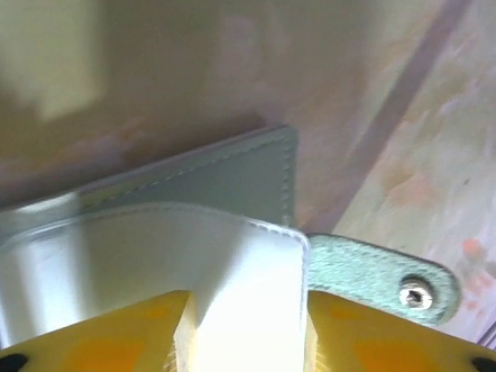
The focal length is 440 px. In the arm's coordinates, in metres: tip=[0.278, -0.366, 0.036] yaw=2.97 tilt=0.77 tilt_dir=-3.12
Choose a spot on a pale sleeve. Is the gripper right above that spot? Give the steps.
Pale sleeve: at (140, 248)
Where the gripper would land: (213, 261)
Offset right in the picture ≈ -0.017 m
Offset up in the picture ≈ 0.009 m
Picture right, in the arm's axes = (cos(yaw), sin(yaw)) = (cos(2.97), sin(2.97)) = (-0.985, 0.171)
Picture up, in the arm's axes = (-sin(yaw), cos(yaw)) = (-0.171, -0.985)
Move = offset right · picture right + offset up · picture up = -0.017 · (-0.985, 0.171) + 0.009 · (-0.171, -0.985) = (0.015, -0.012) m
Target = tip + move = (0.278, -0.366) + (0.015, -0.012) = (0.293, -0.378) m
Length of the move = √(0.015² + (-0.012)²) = 0.019 m
Lined up (within 0.02 m)? 0.019 < 0.02, so yes
